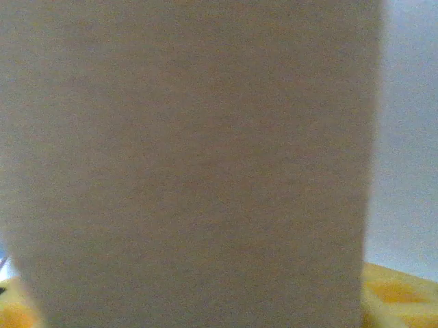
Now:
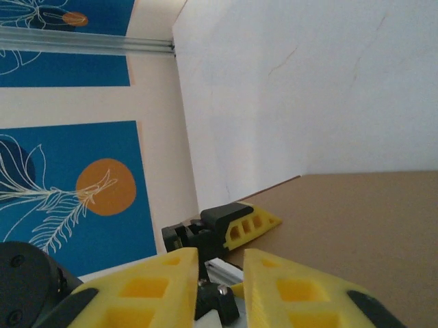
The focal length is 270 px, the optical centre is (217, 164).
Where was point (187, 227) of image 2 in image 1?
moved
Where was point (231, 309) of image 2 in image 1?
moved
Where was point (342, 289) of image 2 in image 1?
on the gripper
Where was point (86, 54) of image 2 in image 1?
out of view
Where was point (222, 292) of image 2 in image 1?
moved
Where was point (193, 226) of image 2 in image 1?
moved
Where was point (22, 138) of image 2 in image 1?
out of view
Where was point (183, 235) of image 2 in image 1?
moved
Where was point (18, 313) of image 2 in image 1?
moved
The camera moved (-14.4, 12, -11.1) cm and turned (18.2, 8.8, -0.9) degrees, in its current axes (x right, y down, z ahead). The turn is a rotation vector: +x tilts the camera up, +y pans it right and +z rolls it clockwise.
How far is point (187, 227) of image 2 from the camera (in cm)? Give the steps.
Same point in image 1: it moved, so can't triangulate
Estimated depth ~ 20.7 cm
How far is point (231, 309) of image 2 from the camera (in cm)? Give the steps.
Same point in image 1: it moved, so can't triangulate
Estimated depth ~ 13.1 cm
